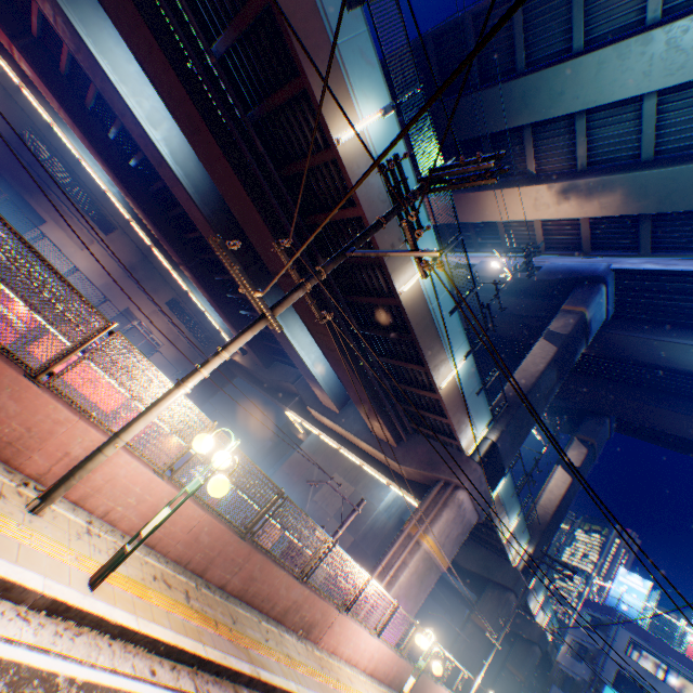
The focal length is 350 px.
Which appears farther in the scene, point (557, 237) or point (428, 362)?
point (557, 237)

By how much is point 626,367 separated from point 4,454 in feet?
114

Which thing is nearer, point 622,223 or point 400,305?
point 400,305

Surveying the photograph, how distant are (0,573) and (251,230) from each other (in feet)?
39.5

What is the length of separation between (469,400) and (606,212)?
41.6 feet

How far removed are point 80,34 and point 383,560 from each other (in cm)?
2367

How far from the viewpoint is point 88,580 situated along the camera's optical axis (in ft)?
14.3

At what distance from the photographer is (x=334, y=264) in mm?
6594

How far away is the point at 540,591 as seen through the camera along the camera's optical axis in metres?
31.2

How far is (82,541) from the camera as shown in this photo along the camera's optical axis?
4887mm

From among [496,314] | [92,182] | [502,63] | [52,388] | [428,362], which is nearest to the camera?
[52,388]

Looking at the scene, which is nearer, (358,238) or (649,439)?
(358,238)

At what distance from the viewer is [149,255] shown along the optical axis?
42.9 m

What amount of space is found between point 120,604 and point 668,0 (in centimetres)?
2475

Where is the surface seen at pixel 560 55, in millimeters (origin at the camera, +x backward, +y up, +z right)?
(-16797, 14094, 10367)

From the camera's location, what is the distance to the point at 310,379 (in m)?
23.1

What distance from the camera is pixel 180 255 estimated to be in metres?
25.7

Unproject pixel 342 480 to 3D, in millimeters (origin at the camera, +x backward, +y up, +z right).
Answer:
(-31922, -12320, -349)

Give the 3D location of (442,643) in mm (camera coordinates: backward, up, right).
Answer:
(-59438, -50986, 16438)

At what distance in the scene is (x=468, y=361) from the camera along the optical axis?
622 inches

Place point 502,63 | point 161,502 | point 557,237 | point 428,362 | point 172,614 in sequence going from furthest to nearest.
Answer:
point 557,237 > point 502,63 > point 428,362 > point 161,502 > point 172,614

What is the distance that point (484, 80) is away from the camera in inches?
774

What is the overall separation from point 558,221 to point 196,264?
25.4 m
